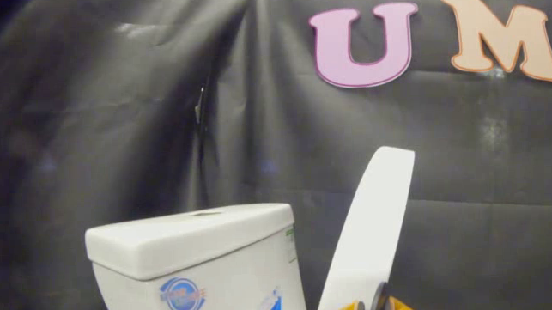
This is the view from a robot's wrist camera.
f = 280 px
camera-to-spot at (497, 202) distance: 0.498 meters
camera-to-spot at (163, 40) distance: 0.617 meters
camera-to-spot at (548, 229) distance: 0.414 meters
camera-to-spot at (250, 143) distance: 0.779 meters
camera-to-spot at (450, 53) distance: 0.603 meters
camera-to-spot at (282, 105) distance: 0.804 meters
